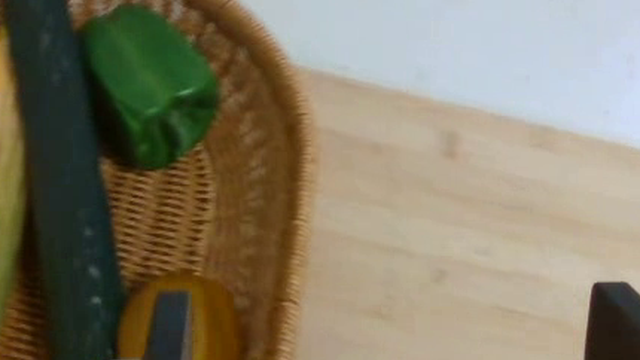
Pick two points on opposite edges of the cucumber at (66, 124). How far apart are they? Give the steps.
Actual size ≈ 3.5 cm
Edge pixels: (24, 130), (92, 122)
Size in the image = √((92 - 24)² + (130 - 122)²) = 68 px
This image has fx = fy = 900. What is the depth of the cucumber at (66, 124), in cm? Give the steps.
Distance = focal length · actual size / size in the image = 900 · 3.5 / 68 = 46.3 cm
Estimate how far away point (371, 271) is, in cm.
53.5
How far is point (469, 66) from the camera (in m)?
0.64
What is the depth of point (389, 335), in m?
0.52
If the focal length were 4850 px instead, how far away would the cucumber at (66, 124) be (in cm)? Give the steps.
Distance = focal length · actual size / size in the image = 4850 · 3.5 / 68 = 249.6 cm
